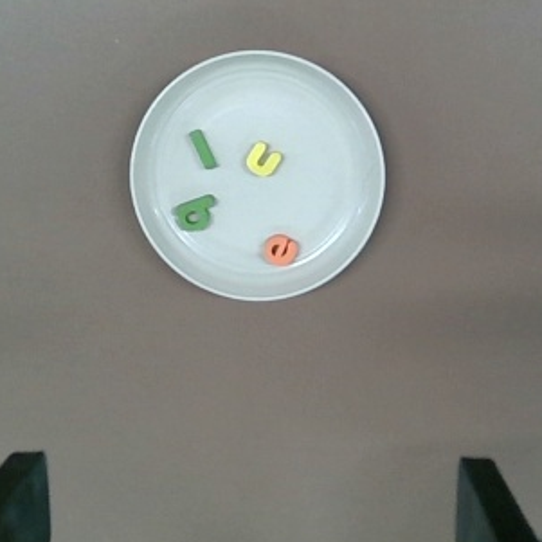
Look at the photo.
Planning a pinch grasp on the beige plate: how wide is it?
20.0 centimeters
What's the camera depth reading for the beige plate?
55.5 centimeters
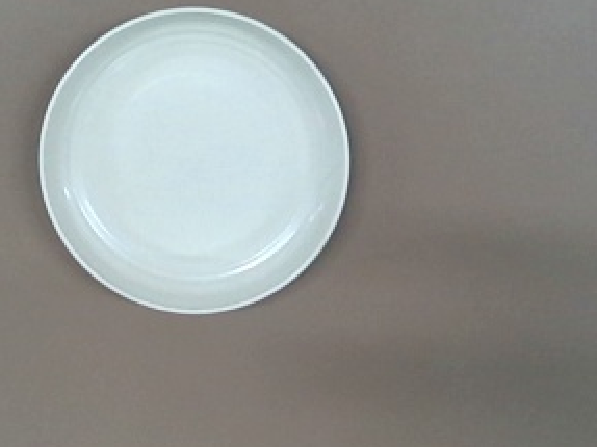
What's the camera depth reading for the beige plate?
53.7 centimeters
